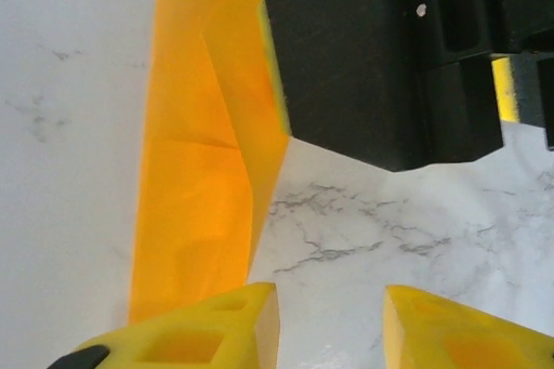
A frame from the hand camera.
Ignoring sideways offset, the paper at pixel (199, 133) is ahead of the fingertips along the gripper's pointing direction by 0.056 meters.
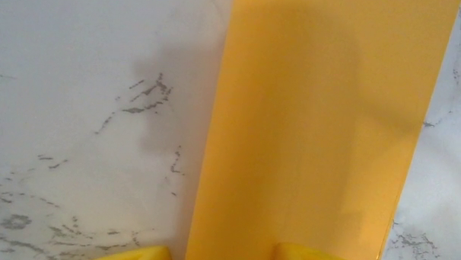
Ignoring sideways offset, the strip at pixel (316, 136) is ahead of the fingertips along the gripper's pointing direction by 0.019 meters.
